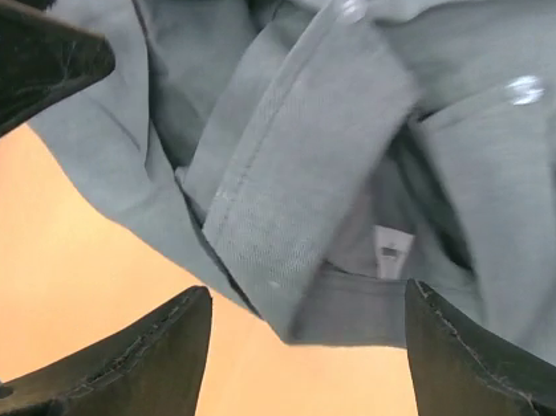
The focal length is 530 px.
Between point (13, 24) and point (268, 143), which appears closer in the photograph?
point (13, 24)

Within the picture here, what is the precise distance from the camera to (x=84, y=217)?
0.392 metres

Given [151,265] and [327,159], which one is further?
[151,265]

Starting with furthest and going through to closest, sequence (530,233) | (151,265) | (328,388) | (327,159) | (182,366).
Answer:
(151,265)
(328,388)
(530,233)
(327,159)
(182,366)

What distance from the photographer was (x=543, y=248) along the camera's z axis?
0.232m

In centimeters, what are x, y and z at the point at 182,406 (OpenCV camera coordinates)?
(-2.2, 4.5, 11.9)

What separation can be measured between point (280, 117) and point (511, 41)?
137 millimetres

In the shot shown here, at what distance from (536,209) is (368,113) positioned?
0.106m

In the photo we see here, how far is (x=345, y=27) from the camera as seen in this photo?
18.5 centimetres

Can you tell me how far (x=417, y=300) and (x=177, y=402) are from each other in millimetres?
61

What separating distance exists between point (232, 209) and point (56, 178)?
249mm

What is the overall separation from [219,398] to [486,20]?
0.268 metres

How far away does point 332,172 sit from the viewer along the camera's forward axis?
0.194 m

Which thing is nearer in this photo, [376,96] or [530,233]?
[376,96]

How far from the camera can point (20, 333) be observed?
1.393 ft

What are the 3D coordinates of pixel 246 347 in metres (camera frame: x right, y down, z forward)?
(-0.019, 0.086, 0.323)

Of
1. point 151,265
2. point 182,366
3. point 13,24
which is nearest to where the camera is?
point 182,366

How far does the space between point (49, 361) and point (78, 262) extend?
0.269 ft

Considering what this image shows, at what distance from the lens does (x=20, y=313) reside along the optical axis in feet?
1.394

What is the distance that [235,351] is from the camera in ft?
1.071

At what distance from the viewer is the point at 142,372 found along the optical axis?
95 millimetres

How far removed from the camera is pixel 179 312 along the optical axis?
12.0 cm

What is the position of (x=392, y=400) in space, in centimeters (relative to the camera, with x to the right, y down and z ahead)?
(6.2, 10.5, 27.6)
